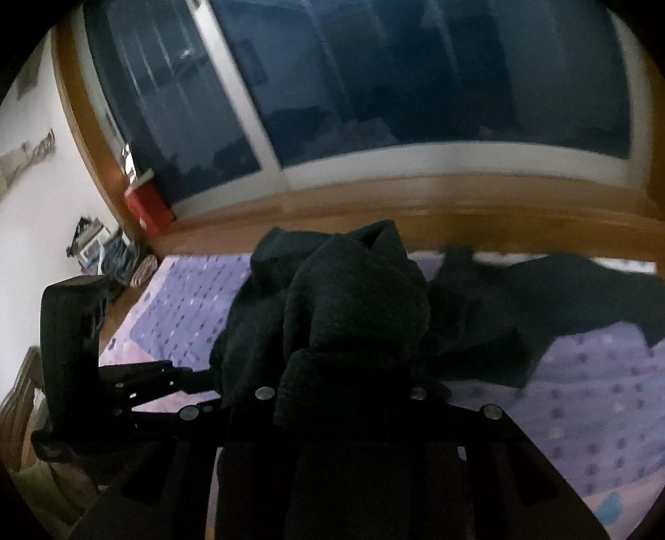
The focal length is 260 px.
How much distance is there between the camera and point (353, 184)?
37.5cm

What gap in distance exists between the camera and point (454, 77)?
22.8cm

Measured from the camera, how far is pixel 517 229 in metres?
0.240

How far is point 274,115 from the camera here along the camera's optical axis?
1.223 ft

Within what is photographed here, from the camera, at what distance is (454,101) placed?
0.830ft

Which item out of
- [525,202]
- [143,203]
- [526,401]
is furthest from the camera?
[143,203]

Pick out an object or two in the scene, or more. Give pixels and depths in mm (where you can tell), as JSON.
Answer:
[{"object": "sheet", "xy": [603, 395]}, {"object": "red box", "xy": [148, 208], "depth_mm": 669}]

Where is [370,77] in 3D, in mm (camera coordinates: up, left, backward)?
(281, -51, -275)

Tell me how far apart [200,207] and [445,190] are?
65.3 cm

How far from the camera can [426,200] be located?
287mm

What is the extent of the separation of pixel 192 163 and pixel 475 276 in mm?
663

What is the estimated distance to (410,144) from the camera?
32.5 centimetres

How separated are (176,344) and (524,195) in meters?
0.542

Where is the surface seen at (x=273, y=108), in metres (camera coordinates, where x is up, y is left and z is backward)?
(0.292, 0.105, -0.363)

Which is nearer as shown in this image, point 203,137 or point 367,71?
point 367,71

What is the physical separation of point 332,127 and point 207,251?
0.399m

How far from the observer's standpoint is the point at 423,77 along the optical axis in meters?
0.247

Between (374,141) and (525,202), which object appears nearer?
(525,202)
